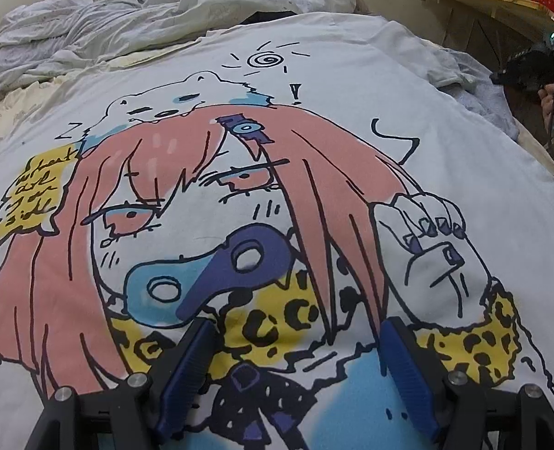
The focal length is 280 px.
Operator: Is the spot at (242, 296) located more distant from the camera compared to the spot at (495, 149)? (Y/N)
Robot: N.
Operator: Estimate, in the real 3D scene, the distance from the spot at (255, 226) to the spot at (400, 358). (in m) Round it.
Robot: Around 0.08m.
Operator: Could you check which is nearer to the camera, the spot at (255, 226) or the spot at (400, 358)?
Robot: The spot at (400, 358).
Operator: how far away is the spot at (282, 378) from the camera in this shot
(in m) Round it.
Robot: Around 0.09m.
